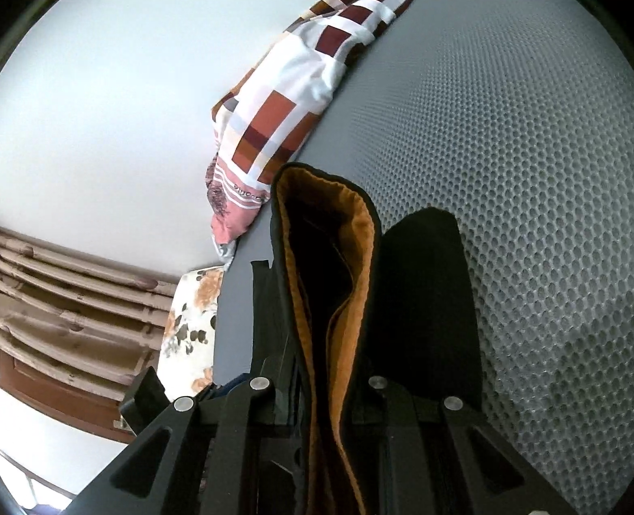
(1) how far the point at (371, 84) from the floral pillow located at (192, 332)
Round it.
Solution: The distance separating the point at (371, 84) and the floral pillow located at (192, 332) is roughly 1.00 metres.
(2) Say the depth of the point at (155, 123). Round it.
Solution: Looking through the camera, the point at (155, 123) is about 0.51 metres away.
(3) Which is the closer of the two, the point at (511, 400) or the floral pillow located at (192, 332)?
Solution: Between the point at (511, 400) and the floral pillow located at (192, 332), the one closer to the camera is the point at (511, 400).
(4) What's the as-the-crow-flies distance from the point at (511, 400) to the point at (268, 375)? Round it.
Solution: A string stretched from the point at (511, 400) to the point at (268, 375) would measure 0.11 metres.
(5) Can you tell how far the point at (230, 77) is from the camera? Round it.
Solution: The camera sees the point at (230, 77) at a depth of 0.44 metres.
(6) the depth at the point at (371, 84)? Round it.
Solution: The camera is separated from the point at (371, 84) by 0.26 metres.
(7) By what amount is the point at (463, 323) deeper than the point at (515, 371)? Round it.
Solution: Measured from the camera, the point at (463, 323) sits behind the point at (515, 371) by 0.03 metres.
